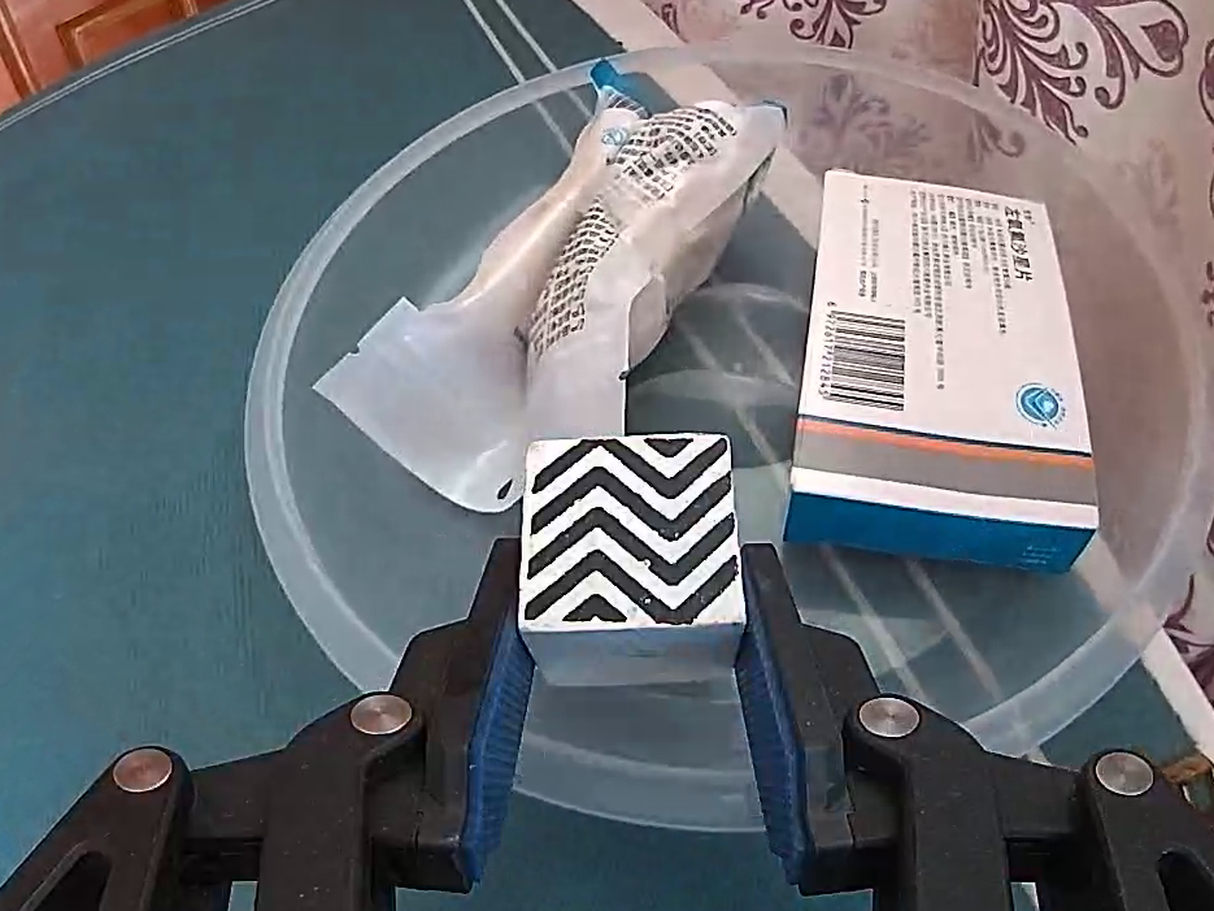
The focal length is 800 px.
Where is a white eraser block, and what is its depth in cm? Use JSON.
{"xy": [630, 555], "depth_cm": 10.3}
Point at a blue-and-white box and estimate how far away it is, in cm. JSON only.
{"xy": [940, 438], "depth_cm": 14.8}
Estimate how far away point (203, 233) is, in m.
0.276
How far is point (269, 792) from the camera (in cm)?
6.7
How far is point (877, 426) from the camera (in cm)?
15.2
